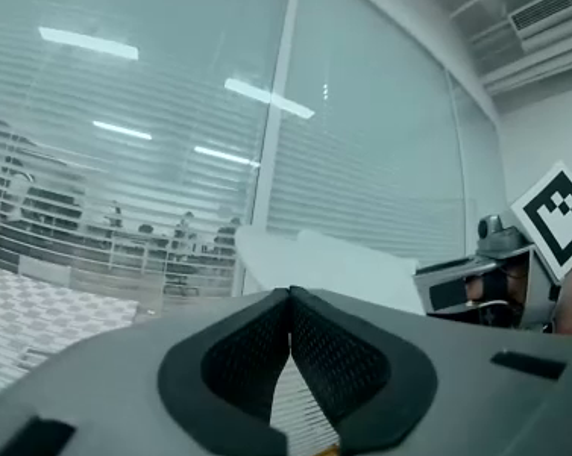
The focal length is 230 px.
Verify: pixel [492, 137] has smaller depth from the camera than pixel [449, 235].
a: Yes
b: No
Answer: b
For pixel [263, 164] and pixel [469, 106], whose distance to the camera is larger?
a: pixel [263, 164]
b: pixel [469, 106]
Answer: b
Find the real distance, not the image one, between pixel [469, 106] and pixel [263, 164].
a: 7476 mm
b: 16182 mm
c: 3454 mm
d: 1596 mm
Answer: d
